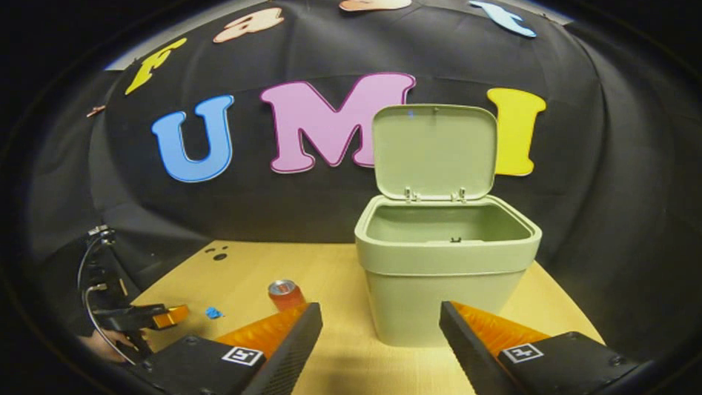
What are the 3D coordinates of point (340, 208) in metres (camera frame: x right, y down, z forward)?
(-0.029, 0.034, 0.627)

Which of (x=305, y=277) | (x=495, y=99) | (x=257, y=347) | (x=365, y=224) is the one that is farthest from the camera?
(x=305, y=277)

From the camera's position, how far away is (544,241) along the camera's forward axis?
21.99 inches

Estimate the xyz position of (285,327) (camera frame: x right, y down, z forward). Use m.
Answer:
(-0.039, 0.077, 0.098)

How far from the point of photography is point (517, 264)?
0.588 ft

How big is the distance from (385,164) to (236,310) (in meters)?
0.51

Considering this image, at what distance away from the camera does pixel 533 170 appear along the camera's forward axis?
46.4cm

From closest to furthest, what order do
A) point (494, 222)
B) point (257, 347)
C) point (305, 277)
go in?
point (257, 347)
point (494, 222)
point (305, 277)

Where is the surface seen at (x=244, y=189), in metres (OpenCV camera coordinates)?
(-0.325, -0.041, 0.624)

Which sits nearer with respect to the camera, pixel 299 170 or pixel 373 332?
pixel 373 332

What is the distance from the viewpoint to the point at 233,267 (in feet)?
2.06

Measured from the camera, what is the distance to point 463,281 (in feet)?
0.65

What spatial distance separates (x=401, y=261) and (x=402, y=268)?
0.01 m

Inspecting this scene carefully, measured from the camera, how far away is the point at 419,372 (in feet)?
0.79

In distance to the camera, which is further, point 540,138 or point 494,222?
point 540,138

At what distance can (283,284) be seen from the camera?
0.40 meters

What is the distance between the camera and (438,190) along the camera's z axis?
1.219 ft

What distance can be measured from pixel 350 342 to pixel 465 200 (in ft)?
1.21

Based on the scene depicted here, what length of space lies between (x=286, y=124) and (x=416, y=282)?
485 millimetres

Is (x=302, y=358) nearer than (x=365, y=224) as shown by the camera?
Yes

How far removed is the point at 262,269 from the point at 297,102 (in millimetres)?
538

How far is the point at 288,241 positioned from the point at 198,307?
16.31 inches

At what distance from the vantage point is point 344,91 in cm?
45.3
